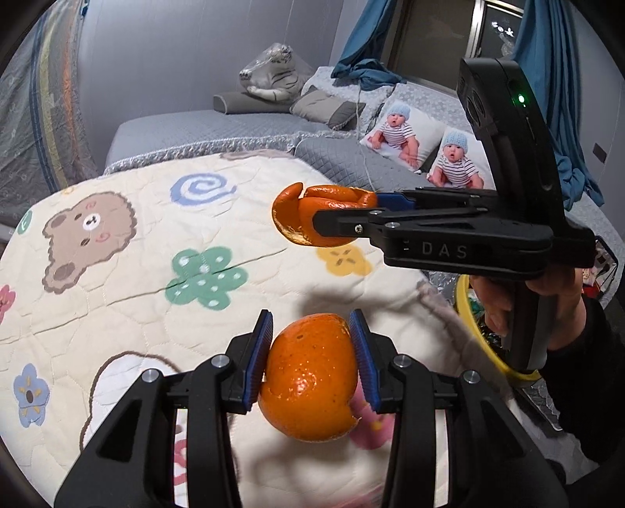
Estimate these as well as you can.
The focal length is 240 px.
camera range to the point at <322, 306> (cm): 24.3
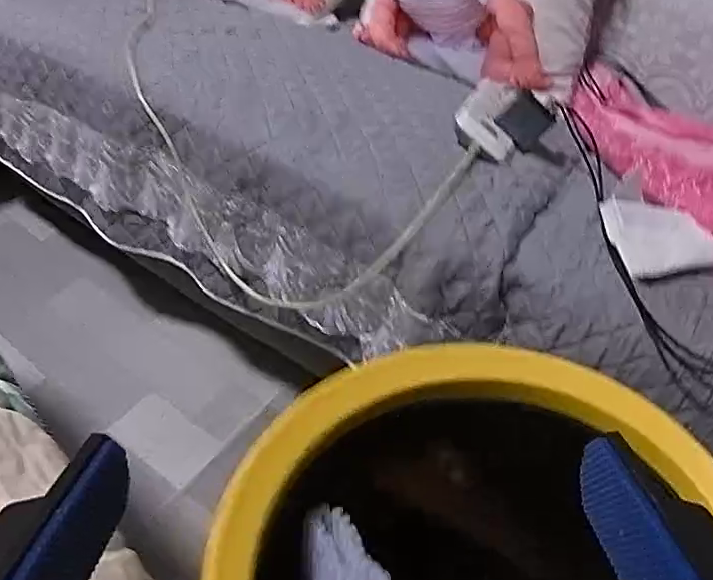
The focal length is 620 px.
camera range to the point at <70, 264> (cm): 105.4
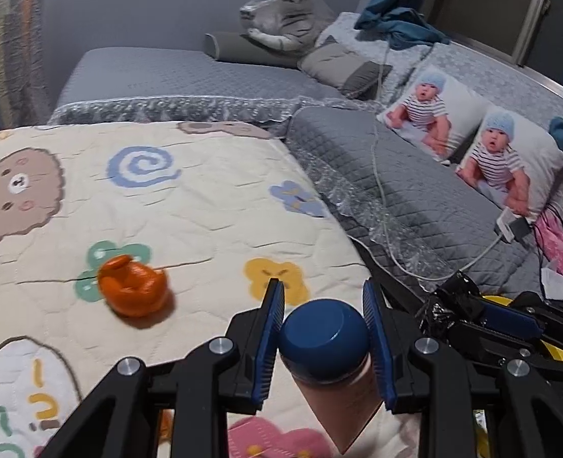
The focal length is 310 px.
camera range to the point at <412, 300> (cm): 88.9
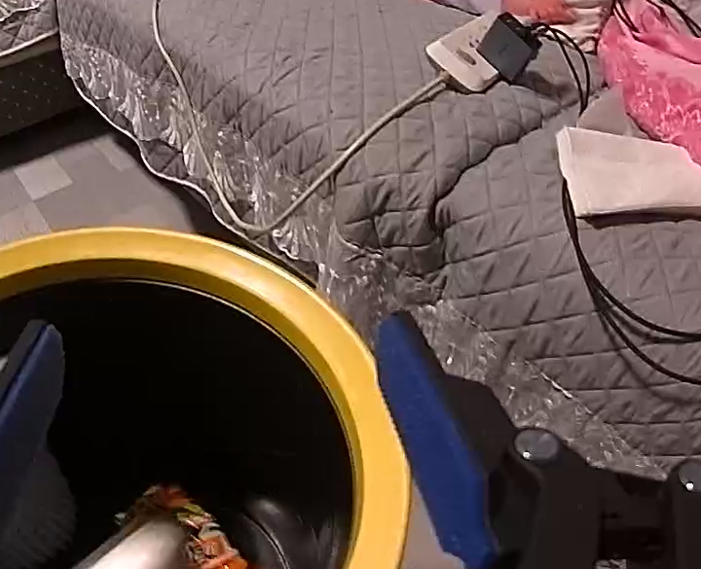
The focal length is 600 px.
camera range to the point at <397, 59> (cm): 69.4
